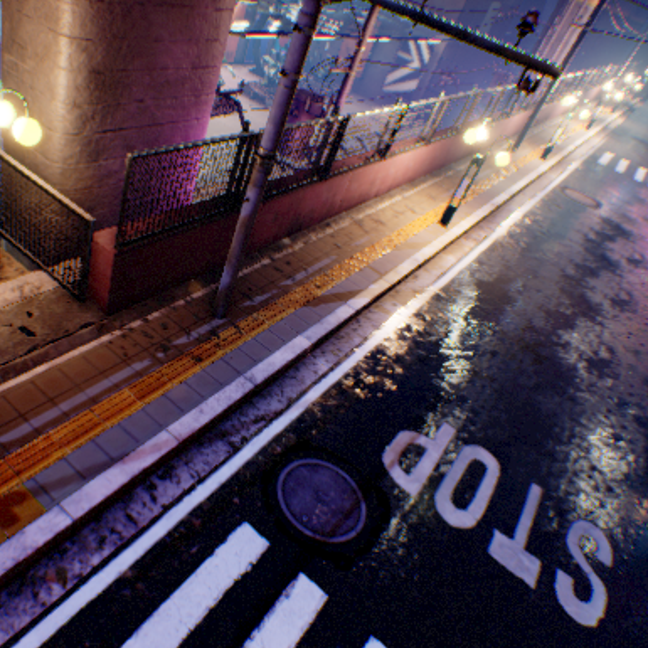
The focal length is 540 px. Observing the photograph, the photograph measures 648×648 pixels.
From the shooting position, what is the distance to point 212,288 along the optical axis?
26.1 ft

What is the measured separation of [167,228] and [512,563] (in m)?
5.62

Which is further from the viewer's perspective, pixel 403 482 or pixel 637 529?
pixel 637 529

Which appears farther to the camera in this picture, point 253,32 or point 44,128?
point 253,32

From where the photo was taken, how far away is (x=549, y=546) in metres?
6.79

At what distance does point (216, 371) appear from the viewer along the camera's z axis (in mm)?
6635

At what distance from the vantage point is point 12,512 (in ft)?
14.2

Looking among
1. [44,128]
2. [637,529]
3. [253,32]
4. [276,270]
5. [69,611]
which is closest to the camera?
[69,611]

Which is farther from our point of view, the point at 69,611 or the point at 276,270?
the point at 276,270

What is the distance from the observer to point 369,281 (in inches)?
386

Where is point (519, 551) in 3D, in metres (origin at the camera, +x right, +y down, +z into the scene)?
(2.18, 2.61, 6.54)

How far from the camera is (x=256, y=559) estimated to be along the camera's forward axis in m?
5.16

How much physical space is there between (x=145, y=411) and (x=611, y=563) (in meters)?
5.81

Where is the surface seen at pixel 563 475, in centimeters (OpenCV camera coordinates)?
(319, 208, 791)

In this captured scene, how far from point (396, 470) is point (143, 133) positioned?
5.84m

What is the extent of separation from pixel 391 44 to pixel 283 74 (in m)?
44.1

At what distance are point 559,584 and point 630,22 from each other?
195 feet

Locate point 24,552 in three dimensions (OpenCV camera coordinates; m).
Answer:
(-2.50, 1.91, 4.13)

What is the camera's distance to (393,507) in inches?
249

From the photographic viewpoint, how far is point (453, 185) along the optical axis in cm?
1570

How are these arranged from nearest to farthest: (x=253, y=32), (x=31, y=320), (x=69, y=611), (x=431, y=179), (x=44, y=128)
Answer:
(x=69, y=611) < (x=31, y=320) < (x=44, y=128) < (x=431, y=179) < (x=253, y=32)

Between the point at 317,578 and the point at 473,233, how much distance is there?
34.5 ft

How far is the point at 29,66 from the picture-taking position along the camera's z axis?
6.30 m
